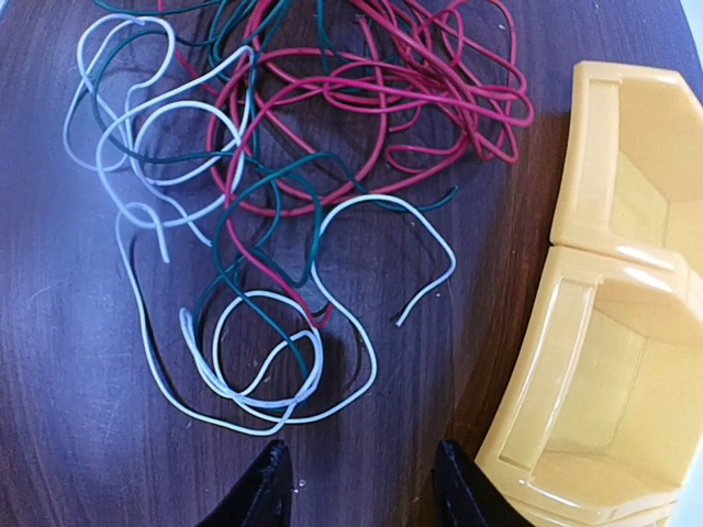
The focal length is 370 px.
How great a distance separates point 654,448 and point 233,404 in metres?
0.282

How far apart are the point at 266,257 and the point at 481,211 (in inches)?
4.27

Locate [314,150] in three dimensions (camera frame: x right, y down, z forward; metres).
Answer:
(-0.017, -0.045, 0.148)

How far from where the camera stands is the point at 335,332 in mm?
158

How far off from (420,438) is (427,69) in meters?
0.173

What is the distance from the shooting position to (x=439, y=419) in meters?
0.175

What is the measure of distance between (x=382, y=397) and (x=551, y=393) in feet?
0.257

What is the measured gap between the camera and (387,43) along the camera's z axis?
16.5cm

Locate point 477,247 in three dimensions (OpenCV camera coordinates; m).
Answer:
(0.060, -0.007, 0.181)

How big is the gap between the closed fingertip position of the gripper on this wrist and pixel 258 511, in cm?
3.8

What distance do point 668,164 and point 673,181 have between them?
0.99 inches

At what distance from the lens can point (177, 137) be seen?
137 millimetres

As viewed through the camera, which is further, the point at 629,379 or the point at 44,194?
the point at 629,379

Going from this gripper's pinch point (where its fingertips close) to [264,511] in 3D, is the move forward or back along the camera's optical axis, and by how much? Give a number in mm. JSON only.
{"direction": "back", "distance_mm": 27}

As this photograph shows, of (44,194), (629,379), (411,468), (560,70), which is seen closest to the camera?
(44,194)

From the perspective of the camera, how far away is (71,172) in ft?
0.399

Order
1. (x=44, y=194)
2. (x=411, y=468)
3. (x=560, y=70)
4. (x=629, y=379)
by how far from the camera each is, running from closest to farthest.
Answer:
1. (x=44, y=194)
2. (x=411, y=468)
3. (x=560, y=70)
4. (x=629, y=379)

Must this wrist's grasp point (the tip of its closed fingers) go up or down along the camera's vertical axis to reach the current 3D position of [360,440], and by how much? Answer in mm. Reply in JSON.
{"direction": "down", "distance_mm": 30}

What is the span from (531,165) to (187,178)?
0.178 metres

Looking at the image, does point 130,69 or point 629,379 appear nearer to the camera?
point 130,69

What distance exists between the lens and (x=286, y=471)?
0.088 meters

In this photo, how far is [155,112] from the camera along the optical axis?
13.0 cm

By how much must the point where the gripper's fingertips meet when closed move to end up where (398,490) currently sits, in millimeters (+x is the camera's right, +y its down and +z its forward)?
(20, 64, 76)

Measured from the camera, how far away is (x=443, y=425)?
0.175 m

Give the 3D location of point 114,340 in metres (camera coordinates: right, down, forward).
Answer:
(-0.099, 0.033, 0.128)

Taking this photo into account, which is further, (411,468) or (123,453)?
(411,468)

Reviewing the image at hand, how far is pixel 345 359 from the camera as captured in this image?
15.9cm
